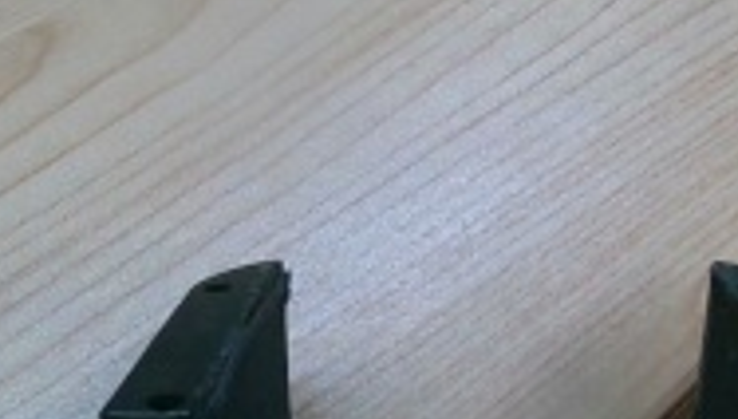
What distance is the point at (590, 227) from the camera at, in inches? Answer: 4.9
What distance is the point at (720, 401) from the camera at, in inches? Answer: 3.4
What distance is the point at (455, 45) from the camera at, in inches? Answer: 5.6
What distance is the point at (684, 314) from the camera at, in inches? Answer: 4.7
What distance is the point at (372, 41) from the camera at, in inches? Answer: 5.6
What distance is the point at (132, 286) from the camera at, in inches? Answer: 4.7
